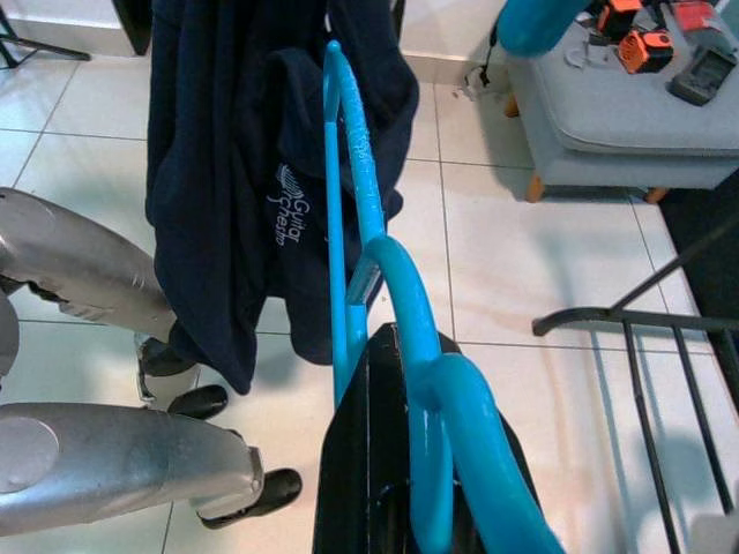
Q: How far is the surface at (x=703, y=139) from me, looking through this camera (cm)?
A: Approximately 95.6 cm.
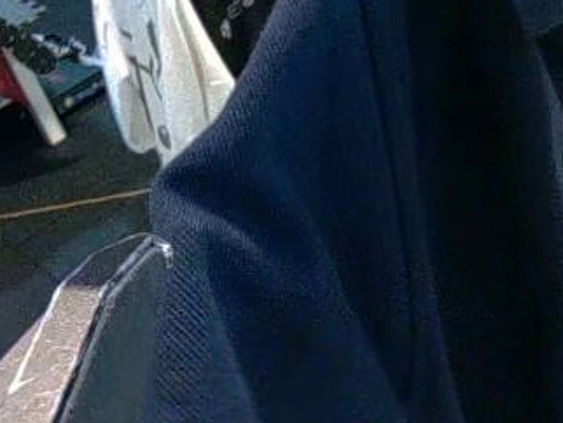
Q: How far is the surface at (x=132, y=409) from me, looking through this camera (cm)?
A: Approximately 9.1 cm.
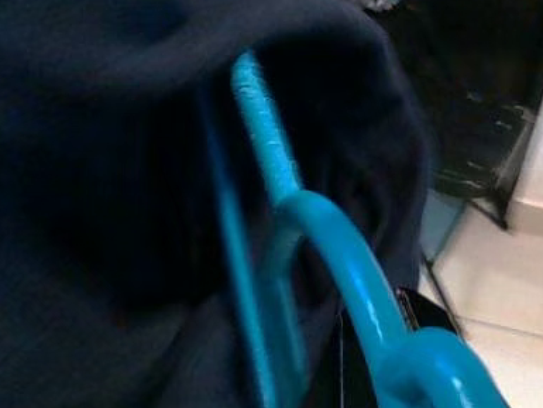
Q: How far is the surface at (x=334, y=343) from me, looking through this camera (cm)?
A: Approximately 8.0 cm.
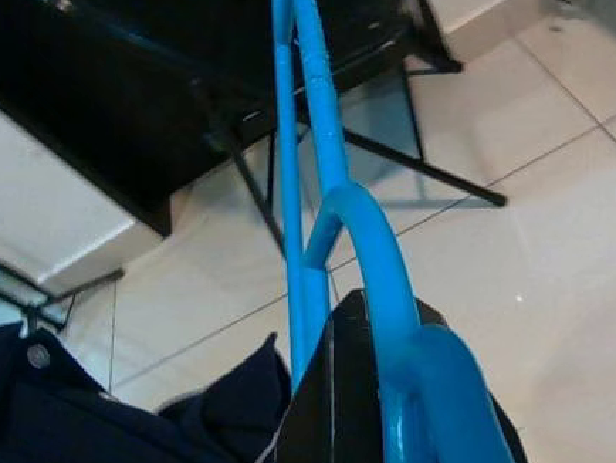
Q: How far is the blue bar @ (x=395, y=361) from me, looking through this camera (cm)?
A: Approximately 6.6 cm.
